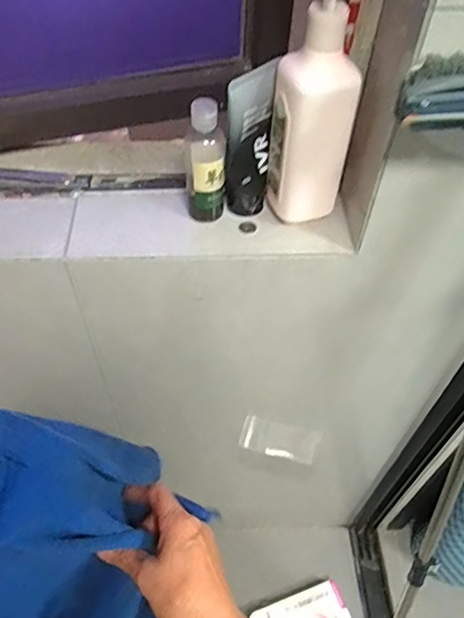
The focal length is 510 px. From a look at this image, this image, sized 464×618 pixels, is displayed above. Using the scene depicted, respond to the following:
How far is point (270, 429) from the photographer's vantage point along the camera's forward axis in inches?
52.55

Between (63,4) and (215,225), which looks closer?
(215,225)

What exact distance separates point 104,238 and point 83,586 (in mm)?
327

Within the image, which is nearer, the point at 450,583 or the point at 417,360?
the point at 417,360

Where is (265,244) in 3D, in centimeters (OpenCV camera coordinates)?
(3.5, -6.7, 53.4)

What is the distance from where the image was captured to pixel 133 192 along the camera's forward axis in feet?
1.92

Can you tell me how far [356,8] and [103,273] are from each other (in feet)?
1.09

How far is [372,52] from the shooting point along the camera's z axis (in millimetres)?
472

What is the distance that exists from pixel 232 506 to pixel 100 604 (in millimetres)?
881

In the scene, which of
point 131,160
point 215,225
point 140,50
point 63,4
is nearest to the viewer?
point 215,225

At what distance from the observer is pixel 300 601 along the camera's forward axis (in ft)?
3.64

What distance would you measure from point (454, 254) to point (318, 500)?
932 mm

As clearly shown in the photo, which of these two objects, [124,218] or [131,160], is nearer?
[124,218]

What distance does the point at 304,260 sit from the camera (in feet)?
1.75

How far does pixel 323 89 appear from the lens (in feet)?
1.41

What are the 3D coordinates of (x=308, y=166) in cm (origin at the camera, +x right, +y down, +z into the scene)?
(7.2, -13.3, 48.8)

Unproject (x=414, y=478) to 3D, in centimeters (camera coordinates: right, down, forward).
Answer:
(35.8, 33.4, 98.9)

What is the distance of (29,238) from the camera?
527 millimetres

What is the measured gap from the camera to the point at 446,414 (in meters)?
0.77

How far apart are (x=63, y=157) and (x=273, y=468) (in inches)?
37.52

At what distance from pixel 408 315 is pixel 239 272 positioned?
0.22 m

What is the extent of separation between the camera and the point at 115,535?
0.38m

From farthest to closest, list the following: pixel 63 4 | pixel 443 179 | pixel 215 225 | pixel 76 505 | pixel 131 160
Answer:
pixel 63 4
pixel 131 160
pixel 215 225
pixel 443 179
pixel 76 505
